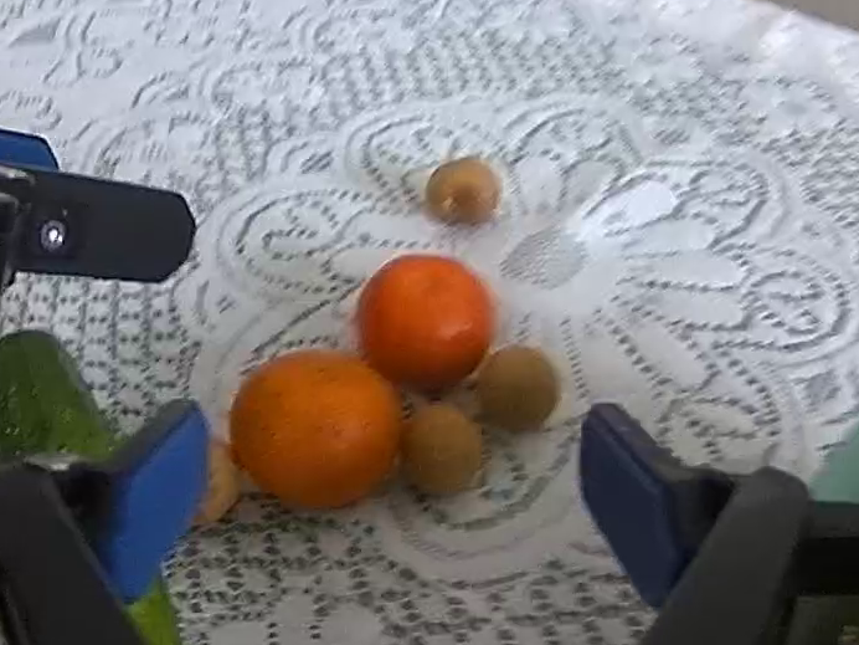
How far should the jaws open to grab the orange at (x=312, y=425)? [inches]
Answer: Around 1.8 inches
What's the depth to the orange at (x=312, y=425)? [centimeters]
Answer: Around 24.0 centimeters
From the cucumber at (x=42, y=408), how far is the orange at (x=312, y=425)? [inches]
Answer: Around 3.0 inches
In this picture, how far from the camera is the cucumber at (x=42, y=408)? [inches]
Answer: Around 9.5 inches
